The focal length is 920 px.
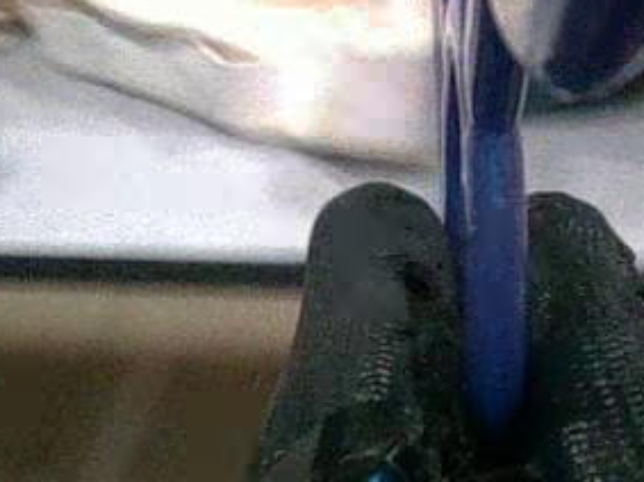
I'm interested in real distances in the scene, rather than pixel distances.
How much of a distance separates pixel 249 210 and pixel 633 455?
0.775 feet

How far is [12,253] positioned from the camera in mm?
298

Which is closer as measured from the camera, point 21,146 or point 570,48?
point 570,48

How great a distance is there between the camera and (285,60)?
12.16 inches

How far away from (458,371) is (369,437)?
0.45 inches

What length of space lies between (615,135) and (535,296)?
0.745 feet

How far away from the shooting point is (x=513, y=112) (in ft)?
0.239

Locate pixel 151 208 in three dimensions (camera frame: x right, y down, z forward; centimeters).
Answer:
(-5.4, -1.1, 29.8)

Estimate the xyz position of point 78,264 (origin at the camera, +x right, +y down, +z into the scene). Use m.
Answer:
(-0.074, 0.007, 0.292)

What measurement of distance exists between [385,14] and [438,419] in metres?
0.261

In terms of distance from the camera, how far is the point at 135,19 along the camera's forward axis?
1.103 ft

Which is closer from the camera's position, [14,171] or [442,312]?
[442,312]

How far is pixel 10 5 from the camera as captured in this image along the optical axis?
1.293 ft

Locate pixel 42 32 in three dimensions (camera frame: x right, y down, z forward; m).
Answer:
(-0.113, -0.085, 0.380)

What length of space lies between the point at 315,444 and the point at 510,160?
0.090ft

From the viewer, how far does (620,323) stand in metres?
0.069

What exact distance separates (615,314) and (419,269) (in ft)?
0.053

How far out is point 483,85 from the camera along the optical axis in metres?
0.071

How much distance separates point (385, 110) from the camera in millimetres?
285

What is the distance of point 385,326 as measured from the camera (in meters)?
0.068

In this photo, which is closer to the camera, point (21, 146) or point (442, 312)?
point (442, 312)
